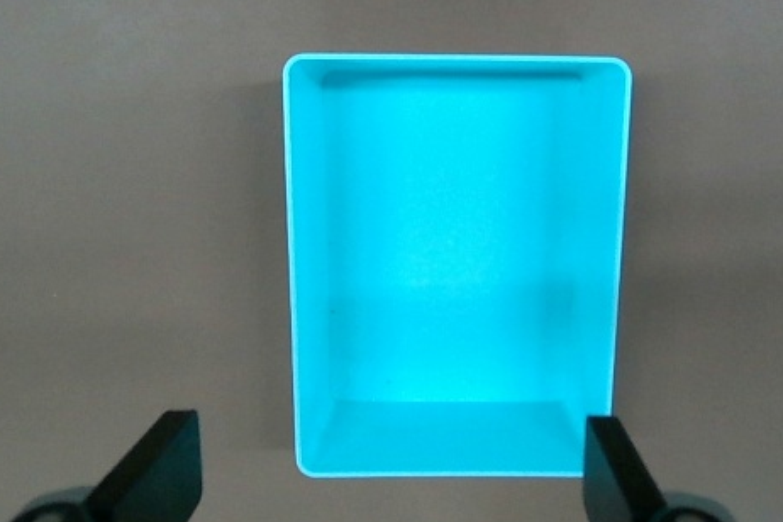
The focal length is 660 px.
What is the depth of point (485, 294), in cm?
57.0
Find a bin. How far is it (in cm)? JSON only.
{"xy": [455, 273], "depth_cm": 56.7}
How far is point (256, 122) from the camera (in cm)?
55.0
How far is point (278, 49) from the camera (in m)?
0.541
